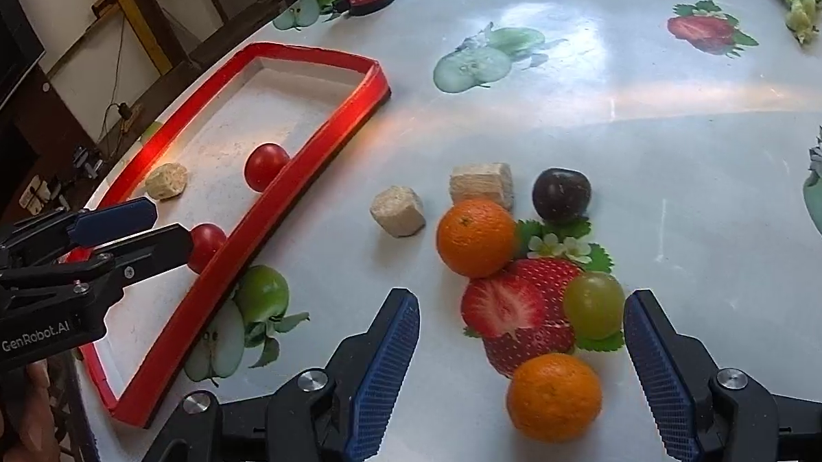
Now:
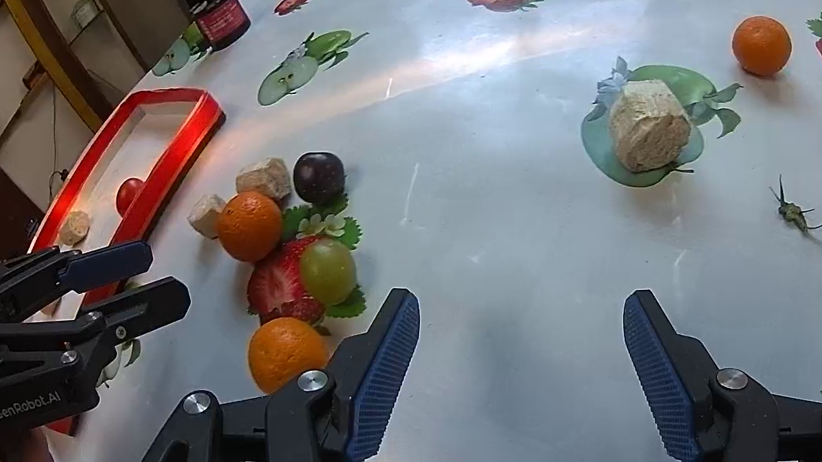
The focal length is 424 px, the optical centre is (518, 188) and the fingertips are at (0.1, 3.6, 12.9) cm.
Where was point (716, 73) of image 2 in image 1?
out of view
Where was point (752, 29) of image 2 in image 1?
out of view
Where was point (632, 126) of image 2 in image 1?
out of view
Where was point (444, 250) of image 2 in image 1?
[704, 293]
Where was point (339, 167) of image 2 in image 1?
[588, 190]
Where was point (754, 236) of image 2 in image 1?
out of view
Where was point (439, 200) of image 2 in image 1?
[692, 242]
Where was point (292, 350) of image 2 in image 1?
[585, 394]
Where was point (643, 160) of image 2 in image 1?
out of view
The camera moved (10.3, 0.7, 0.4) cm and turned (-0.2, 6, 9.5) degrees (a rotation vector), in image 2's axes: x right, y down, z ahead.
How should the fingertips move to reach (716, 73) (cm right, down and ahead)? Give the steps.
In image 1: out of view, so can't triangulate
Estimated depth ≈ 21.9 cm
Right of the camera ≈ 11.4 cm
Down from the camera ≈ -6.6 cm
From the fingertips = (right, down, depth) − fingertips = (11.4, -6.6, 21.9) − (0.1, 3.6, 12.9) = (11.3, -10.2, 9.0) cm
Between the fingers? no
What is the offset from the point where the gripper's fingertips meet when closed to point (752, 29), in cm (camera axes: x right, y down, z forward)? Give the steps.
In image 1: out of view, so can't triangulate
Estimated depth ≈ 20.0 cm
Right of the camera ≈ 13.2 cm
Down from the camera ≈ -8.9 cm
From the fingertips = (right, down, depth) − fingertips = (13.2, -8.9, 20.0) − (0.1, 3.6, 12.9) = (13.1, -12.5, 7.1) cm
Between the fingers? no
